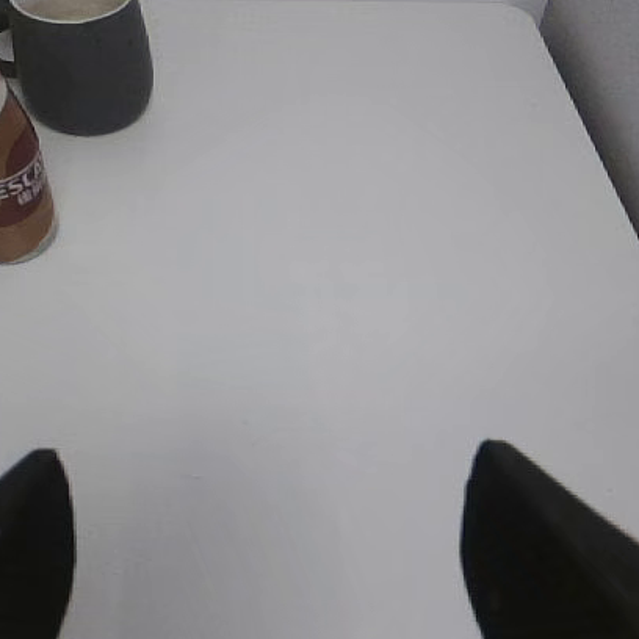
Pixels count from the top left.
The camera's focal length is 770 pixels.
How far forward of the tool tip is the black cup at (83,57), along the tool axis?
That'd be 412 mm.
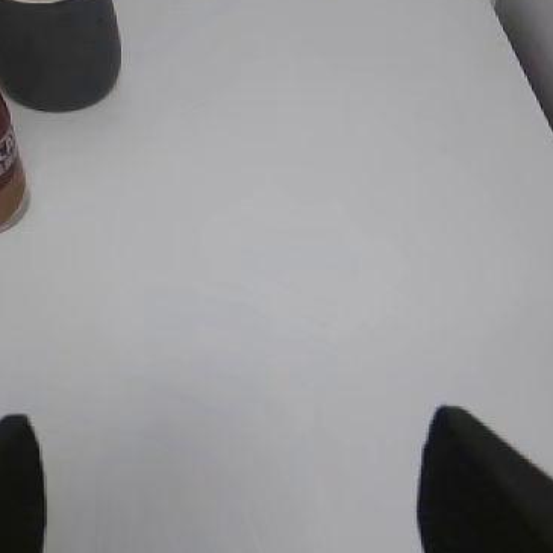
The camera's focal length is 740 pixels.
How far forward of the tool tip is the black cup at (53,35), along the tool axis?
That'd be 411 mm.
